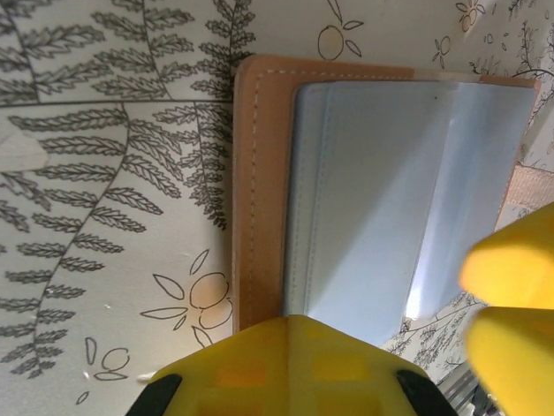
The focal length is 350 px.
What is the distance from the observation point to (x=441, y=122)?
10.9cm

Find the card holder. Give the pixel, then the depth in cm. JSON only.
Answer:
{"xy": [376, 191], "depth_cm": 9.8}

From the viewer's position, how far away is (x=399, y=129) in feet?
0.313

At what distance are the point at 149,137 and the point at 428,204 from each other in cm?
9.8

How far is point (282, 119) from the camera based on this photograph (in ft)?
0.237

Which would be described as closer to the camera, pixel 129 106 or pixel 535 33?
pixel 129 106

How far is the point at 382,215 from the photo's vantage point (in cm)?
10.4

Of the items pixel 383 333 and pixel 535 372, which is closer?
pixel 535 372

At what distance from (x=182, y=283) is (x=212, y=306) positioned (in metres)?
0.012

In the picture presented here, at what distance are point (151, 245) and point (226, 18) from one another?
47 mm

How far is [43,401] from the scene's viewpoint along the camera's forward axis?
69 millimetres

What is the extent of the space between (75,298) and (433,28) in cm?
11.9

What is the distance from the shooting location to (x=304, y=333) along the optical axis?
0.261 feet

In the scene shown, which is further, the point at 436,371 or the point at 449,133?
the point at 436,371

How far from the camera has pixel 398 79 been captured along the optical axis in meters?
0.093

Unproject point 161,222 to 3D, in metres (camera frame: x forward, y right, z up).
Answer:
(0.071, -0.024, -0.003)

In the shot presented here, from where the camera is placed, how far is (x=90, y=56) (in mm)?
55

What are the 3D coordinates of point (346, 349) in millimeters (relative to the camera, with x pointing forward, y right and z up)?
(71, 15, -29)
